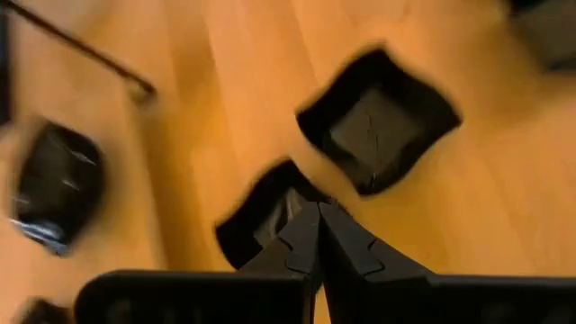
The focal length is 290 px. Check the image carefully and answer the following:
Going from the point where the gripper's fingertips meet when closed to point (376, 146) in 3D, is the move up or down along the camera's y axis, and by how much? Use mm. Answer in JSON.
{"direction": "up", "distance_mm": 33}

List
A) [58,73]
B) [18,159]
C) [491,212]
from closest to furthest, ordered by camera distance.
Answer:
[491,212]
[18,159]
[58,73]

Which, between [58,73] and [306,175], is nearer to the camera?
[306,175]

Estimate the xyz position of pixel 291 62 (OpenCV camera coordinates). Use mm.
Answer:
(0, -96, 274)

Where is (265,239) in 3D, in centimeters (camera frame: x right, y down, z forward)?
(-2.1, 6.3, 24.3)

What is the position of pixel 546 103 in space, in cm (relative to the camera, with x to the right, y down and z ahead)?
(18.4, -4.4, 20.6)

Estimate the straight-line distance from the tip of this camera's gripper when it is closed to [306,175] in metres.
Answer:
0.14

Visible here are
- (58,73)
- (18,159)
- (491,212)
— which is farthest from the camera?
(58,73)

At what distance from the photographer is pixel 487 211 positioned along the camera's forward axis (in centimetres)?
20.5

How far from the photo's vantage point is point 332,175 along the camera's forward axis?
0.795 ft

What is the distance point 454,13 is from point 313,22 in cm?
12.0

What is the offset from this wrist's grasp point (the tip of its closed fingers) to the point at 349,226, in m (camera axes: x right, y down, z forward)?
(0.006, -0.002, -0.029)

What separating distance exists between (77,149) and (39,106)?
0.20m

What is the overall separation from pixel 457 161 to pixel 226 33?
25.1 cm

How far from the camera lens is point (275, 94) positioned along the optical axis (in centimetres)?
27.2

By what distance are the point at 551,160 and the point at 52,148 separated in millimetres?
376

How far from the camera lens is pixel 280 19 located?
0.943ft

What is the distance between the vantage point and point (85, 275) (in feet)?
0.81

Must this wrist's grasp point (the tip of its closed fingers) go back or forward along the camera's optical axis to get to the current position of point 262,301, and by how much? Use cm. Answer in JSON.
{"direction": "back", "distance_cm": 7.5}

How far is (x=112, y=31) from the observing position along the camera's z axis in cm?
35.7

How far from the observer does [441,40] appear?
23.8cm

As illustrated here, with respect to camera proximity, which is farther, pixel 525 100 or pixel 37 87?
pixel 37 87

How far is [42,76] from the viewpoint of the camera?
375 millimetres

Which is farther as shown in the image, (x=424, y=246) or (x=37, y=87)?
(x=37, y=87)

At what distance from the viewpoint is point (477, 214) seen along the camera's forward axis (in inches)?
8.11

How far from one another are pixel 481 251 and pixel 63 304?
0.34m

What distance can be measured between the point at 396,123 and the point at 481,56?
90 millimetres
